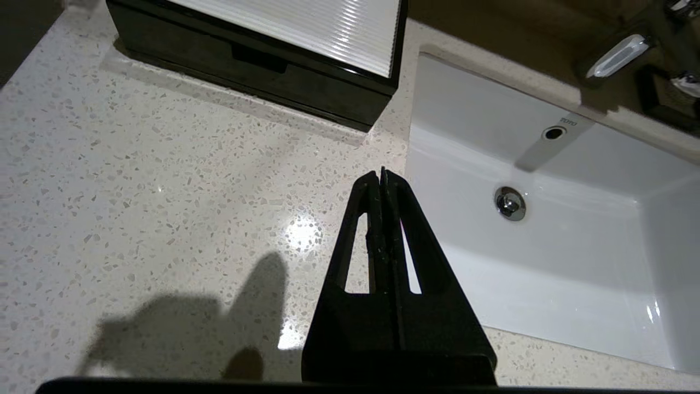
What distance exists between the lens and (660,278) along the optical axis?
539mm

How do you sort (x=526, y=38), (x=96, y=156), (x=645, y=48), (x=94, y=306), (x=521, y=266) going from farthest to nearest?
(x=521, y=266)
(x=526, y=38)
(x=645, y=48)
(x=96, y=156)
(x=94, y=306)

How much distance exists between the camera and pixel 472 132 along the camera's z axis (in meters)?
0.526

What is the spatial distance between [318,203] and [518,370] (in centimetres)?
21.5

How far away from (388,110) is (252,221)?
0.176 metres

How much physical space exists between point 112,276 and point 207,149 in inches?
4.40

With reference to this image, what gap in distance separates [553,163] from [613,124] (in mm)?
101

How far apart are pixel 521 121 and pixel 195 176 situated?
0.431 metres

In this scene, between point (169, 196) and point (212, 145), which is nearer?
point (169, 196)

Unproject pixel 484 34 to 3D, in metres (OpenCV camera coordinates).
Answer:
(0.170, -0.215, 0.450)

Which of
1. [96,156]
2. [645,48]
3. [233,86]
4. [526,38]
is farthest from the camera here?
[526,38]

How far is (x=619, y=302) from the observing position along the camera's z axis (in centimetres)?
53.5

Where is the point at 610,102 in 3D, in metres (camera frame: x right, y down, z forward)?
(0.352, -0.138, 0.479)

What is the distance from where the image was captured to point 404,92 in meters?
0.374

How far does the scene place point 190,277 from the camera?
24.5 cm

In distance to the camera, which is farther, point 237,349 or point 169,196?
point 169,196

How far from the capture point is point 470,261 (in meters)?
0.489

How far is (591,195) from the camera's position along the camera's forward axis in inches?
23.46

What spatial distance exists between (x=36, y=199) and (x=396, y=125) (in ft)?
0.946

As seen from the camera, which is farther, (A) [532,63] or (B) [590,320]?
(B) [590,320]

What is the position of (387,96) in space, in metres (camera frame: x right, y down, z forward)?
(0.030, -0.086, 0.286)

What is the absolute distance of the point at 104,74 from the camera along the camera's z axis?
0.279m

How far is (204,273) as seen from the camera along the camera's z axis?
0.249 metres
